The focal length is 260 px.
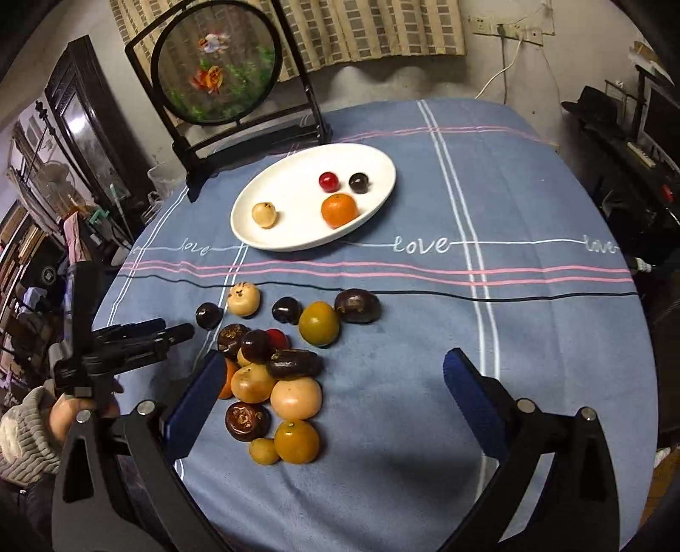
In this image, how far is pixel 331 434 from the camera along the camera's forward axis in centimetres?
19.5

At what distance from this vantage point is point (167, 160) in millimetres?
957

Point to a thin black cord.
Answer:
(510,300)

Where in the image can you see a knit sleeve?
[26,433]

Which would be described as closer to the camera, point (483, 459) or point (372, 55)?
point (483, 459)

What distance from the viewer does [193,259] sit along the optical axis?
39.4 centimetres

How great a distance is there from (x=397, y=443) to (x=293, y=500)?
0.104m

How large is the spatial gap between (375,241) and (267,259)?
0.146m

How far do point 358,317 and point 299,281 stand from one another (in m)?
0.101

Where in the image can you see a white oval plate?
(289,238)

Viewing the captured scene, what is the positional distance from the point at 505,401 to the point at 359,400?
16.1cm

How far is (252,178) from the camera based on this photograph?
495mm

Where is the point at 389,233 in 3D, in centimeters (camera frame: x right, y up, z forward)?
(6.4, 5.4, 31.4)

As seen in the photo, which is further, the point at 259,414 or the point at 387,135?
the point at 387,135

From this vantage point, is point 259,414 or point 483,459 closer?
point 483,459

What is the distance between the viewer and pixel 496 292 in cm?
22.3

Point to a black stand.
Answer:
(217, 64)

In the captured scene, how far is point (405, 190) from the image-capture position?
13.60 inches

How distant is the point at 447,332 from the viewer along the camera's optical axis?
21.9cm

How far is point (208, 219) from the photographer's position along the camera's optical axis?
1.508 ft

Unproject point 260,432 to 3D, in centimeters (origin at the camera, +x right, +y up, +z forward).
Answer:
(-7.0, -14.2, 20.1)
